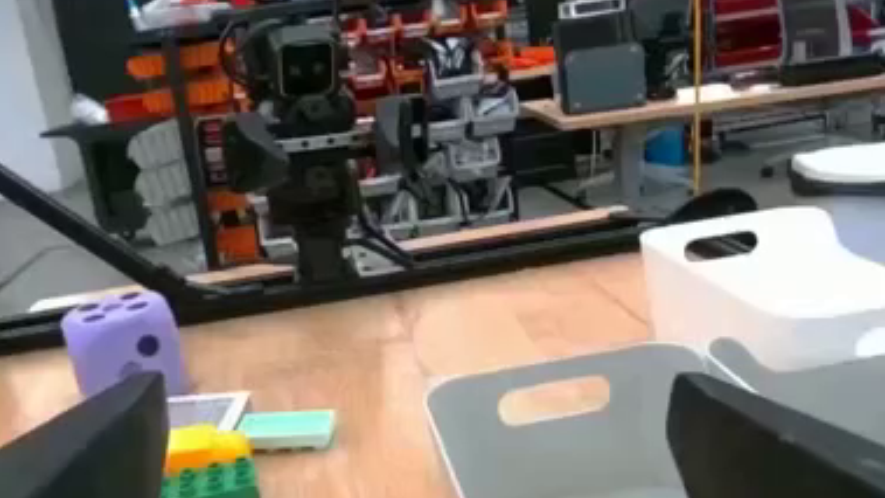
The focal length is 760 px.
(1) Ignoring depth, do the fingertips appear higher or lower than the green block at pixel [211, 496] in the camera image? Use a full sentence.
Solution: The fingertips are higher in the camera image.
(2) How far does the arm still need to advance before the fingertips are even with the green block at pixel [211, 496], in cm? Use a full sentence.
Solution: Only counting the approach direction, the green block at pixel [211, 496] is forward of the fingertip plane by 25.5 cm.
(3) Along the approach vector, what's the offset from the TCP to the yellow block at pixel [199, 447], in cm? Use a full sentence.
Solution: For the fingertips to be even with the yellow block at pixel [199, 447], the arm must advance 29.0 cm.
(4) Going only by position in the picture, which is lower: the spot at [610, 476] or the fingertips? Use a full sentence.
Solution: In the picture, the spot at [610, 476] appears lower than the fingertips.
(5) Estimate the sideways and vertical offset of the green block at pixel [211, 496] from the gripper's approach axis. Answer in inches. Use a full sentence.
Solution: In the tool frame, pointing the fingers straight at the green block at pixel [211, 496] calls for a shift of 3.5 in to the left and 8.2 in down.
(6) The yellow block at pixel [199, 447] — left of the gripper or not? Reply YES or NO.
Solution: YES.
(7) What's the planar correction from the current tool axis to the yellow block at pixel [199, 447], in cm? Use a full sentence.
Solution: The sideways and vertical offset from the gripper's axis to the yellow block at pixel [199, 447] is 10.2 cm to the left and 19.8 cm down.
